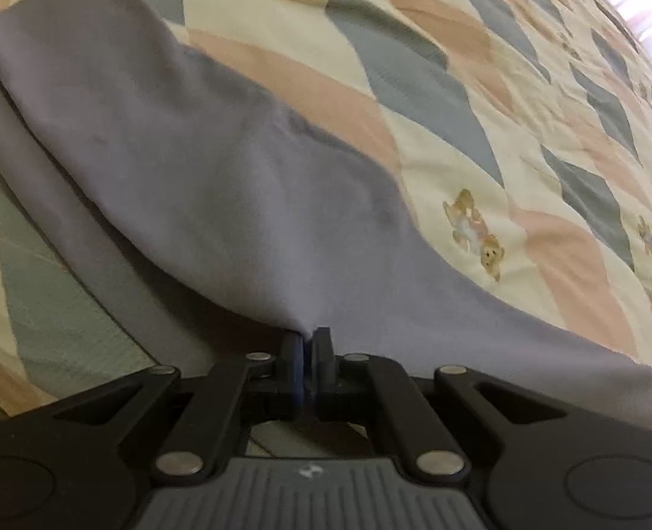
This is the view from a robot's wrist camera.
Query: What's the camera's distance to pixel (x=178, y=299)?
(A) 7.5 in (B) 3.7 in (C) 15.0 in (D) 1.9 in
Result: A
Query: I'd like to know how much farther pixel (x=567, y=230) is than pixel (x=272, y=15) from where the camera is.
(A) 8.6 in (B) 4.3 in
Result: B
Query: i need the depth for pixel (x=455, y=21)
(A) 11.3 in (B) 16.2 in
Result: B
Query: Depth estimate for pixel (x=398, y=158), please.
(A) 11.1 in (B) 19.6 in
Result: A
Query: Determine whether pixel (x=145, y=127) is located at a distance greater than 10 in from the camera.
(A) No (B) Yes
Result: A
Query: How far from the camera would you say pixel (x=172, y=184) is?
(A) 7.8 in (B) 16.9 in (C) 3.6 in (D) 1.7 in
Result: A
